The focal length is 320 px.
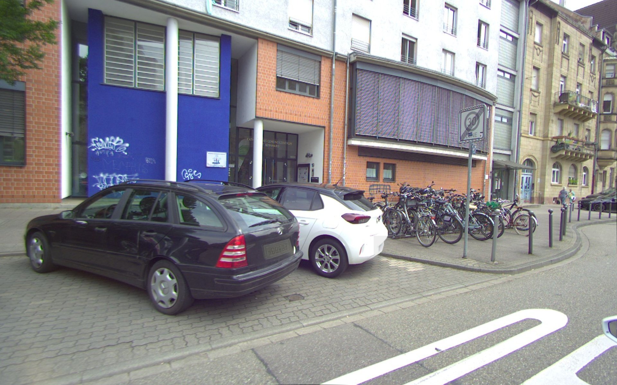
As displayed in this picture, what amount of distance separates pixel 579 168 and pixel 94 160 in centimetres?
4154

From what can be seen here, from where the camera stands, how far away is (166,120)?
12135 millimetres

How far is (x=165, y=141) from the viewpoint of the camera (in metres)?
12.2

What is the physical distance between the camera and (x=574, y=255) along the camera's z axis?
7318 mm

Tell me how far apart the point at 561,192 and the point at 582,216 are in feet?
32.2

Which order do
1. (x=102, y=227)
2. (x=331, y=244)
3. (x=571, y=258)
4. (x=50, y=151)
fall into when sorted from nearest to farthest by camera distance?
1. (x=102, y=227)
2. (x=331, y=244)
3. (x=571, y=258)
4. (x=50, y=151)

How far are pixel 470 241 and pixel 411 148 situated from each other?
36.6 feet

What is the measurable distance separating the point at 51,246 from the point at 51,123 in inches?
312

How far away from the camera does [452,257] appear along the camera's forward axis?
20.7ft

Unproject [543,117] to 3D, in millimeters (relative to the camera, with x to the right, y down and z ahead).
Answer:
(19695, -6287, 26730)

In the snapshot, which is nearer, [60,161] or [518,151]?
[60,161]

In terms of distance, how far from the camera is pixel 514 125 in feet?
82.1

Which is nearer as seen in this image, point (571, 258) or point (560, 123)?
point (571, 258)

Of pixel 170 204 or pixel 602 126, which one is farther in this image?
pixel 602 126

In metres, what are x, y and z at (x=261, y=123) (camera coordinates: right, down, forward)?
(-2.44, -3.44, 15.73)

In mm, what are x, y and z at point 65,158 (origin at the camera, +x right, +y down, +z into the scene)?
(-9233, -1307, 11886)

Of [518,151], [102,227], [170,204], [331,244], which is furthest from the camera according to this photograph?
[518,151]

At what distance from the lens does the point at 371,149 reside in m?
17.5

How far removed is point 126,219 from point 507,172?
92.5ft

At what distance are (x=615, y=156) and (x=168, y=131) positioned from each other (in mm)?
48270

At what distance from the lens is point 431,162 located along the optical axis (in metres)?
20.1

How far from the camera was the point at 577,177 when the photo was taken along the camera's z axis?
32.7 meters

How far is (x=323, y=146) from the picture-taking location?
1575cm
